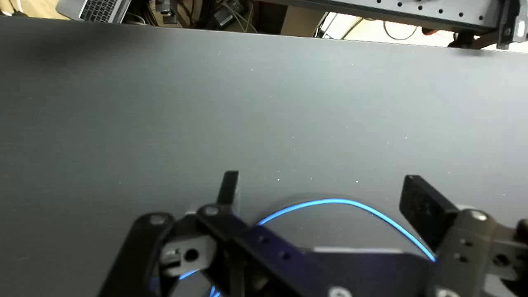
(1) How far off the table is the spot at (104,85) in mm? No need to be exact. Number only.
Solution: 0
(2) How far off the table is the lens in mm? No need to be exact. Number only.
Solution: 454
